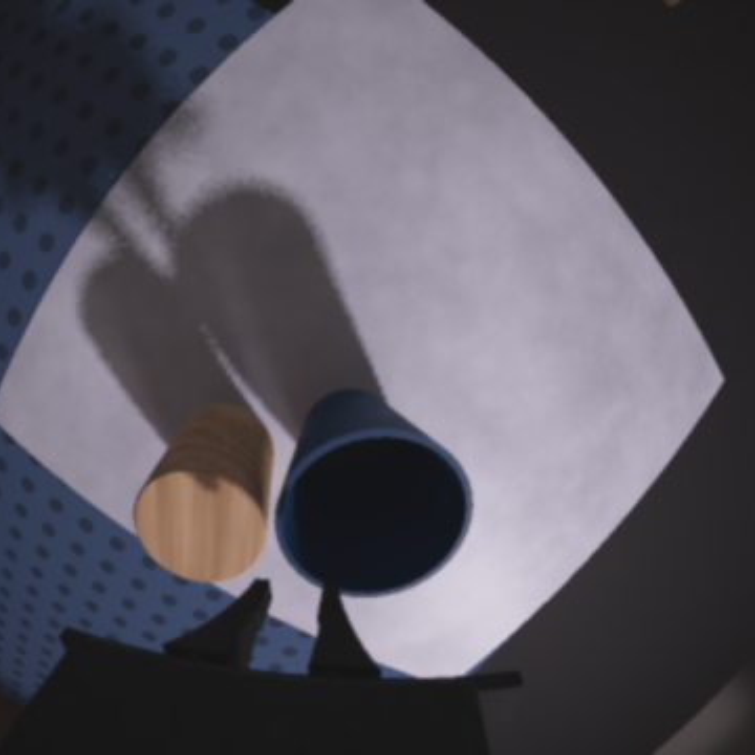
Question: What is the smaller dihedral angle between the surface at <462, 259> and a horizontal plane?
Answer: 0 degrees.

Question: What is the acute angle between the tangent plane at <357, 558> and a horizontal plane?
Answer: 83 degrees.

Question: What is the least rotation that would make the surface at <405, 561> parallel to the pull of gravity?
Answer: 7 degrees.

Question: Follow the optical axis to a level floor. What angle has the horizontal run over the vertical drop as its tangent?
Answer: 17 degrees.

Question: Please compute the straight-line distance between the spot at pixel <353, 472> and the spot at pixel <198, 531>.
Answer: 110 millimetres.

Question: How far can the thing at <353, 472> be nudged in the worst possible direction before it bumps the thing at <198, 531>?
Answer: 7 millimetres.

